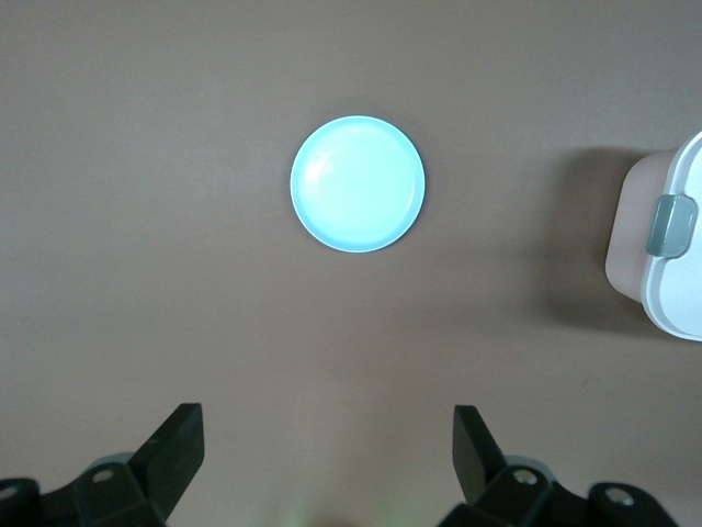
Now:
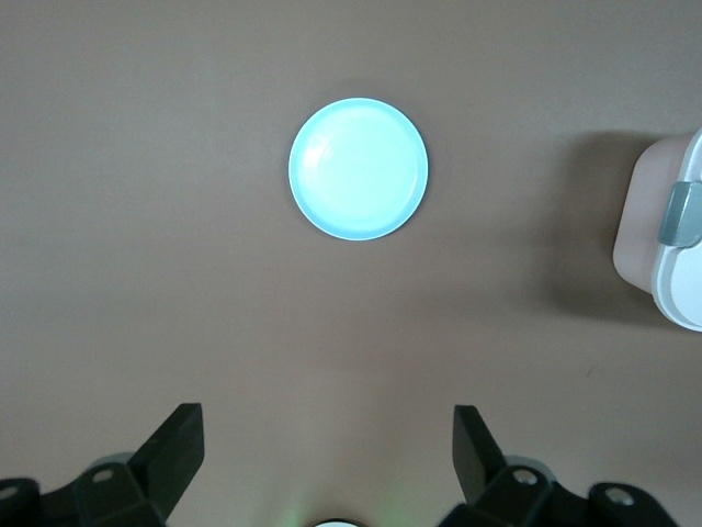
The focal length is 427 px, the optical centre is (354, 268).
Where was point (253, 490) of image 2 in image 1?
[253, 501]
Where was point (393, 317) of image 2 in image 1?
[391, 328]
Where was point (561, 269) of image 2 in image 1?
[555, 280]
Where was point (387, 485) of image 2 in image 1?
[387, 496]
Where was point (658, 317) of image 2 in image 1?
[651, 327]
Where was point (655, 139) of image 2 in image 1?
[643, 155]
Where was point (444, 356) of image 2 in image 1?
[442, 366]
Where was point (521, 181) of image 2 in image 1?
[515, 195]
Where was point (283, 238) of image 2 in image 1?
[284, 251]
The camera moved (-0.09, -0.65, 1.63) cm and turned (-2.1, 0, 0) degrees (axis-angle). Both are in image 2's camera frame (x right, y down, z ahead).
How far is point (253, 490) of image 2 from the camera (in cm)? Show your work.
Match in image 1: (253, 501)
Lens distortion: small
Without the rotation = (253, 501) rotated by (2.1, 0, 0) degrees = (255, 481)
Disparity in y = 481 − 490 = -9 px, too small to triangulate
Depth by eye ≈ 69.4 cm
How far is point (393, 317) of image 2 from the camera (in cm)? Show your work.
Match in image 1: (391, 328)
Lens distortion: small
Without the rotation = (391, 328) rotated by (2.1, 0, 0) degrees = (391, 312)
Disparity in y = 312 − 317 = -5 px, too small to triangulate
Depth by eye ≈ 62.4 cm
